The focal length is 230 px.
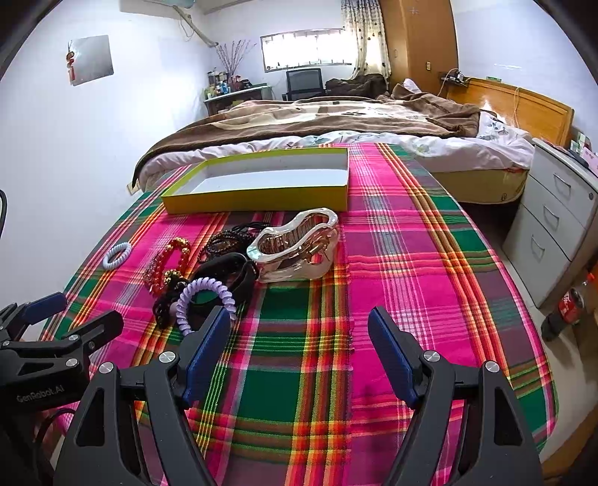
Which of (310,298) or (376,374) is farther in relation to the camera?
(310,298)

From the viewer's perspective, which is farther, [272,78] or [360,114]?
[272,78]

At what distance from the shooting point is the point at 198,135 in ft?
2.92

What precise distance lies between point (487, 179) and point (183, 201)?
1013 millimetres

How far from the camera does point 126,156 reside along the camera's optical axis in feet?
4.06

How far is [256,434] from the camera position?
104 mm

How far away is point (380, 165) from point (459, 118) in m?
1.02

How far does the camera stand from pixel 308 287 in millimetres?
189

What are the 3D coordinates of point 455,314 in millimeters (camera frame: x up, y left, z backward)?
(-50, -124, -145)

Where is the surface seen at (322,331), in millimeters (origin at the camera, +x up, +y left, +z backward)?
(-57, -18, -156)

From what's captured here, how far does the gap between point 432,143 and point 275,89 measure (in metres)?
2.49

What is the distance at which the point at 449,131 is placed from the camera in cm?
79.5

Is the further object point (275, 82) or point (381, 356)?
point (275, 82)

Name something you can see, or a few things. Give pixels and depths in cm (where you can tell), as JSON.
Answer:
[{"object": "plaid cloth", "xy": [392, 280], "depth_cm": 18.2}, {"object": "purple tie", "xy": [206, 299]}, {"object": "cola bottle", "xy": [568, 305]}, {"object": "brown blanket", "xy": [336, 116], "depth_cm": 97.1}]

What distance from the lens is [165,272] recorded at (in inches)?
8.85

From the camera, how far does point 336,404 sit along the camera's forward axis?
11.5cm

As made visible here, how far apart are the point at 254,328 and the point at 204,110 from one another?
2853mm

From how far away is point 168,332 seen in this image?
0.17 metres
